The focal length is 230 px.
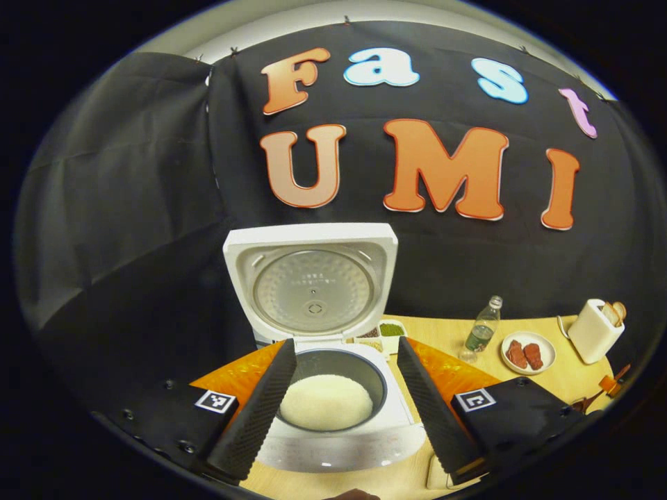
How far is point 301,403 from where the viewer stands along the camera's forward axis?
1.086ft

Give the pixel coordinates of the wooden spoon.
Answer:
[582, 403]

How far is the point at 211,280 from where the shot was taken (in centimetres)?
78.9

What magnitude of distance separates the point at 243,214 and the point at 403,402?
2.942 ft

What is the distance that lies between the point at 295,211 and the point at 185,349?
2.407 feet

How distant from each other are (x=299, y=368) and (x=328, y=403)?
102 mm

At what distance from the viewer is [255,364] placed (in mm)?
105

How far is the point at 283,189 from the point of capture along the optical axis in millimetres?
740

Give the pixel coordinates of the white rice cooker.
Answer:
[342, 445]

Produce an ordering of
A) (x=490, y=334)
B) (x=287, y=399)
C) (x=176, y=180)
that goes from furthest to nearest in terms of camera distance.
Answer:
(x=176, y=180)
(x=490, y=334)
(x=287, y=399)

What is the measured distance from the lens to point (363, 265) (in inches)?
12.14

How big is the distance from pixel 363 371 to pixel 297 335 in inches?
5.71

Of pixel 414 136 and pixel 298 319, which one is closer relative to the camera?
pixel 298 319

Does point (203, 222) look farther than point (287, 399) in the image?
Yes

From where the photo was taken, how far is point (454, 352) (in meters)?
0.485

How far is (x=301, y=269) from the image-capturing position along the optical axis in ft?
1.018

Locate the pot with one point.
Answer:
(326, 401)

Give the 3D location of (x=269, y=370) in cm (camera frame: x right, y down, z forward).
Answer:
(-3.5, 7.4, 10.0)

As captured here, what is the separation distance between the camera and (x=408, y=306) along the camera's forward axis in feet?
2.324

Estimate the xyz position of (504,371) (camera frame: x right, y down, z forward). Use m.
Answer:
(0.436, 0.357, 0.360)
